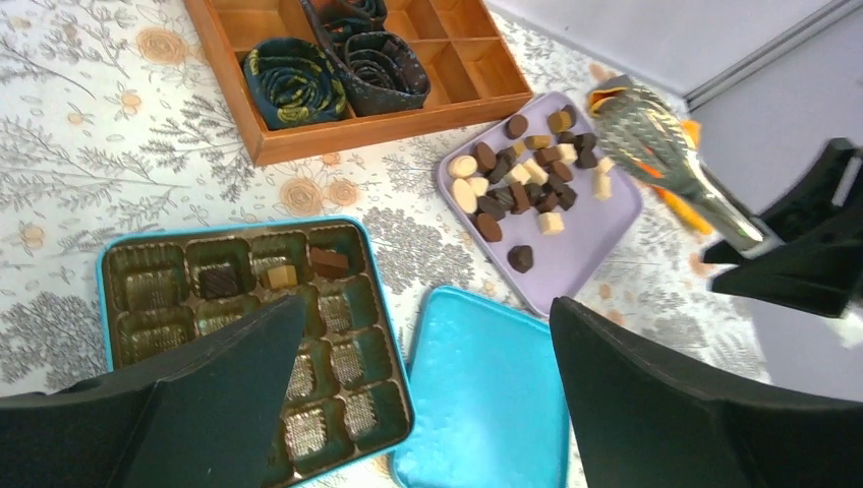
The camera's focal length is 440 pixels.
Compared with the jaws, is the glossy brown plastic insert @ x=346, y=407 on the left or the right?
left
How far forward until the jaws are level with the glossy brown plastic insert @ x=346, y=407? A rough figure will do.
34mm
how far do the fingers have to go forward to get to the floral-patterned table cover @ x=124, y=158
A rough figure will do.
192mm
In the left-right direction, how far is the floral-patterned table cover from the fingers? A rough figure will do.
242mm left
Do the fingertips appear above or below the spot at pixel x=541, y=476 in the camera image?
above
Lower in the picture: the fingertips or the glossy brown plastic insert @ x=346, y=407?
the glossy brown plastic insert @ x=346, y=407
